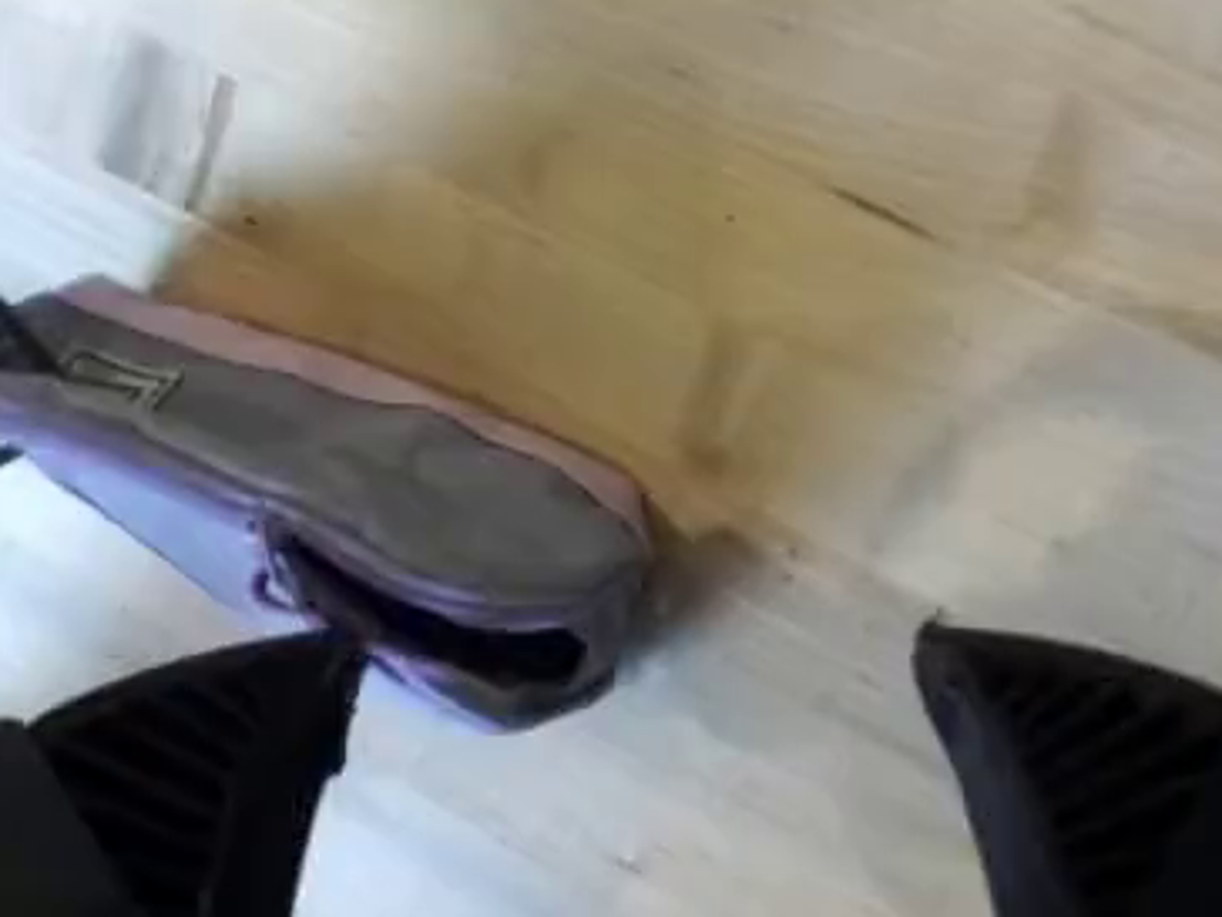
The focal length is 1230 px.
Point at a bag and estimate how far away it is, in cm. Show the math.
Location: (357, 505)
Endpoints: (61, 369), (635, 633)
Apparent span = sqrt((635 - 61)^2 + (633 - 369)^2) = 632 px
Actual span: about 18.0 cm
Depth = focal length * actual span / apparent span = 1230 * 18.0 / 632 = 35.0 cm
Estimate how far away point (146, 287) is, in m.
0.427
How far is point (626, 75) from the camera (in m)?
0.366
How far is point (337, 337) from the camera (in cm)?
40.5
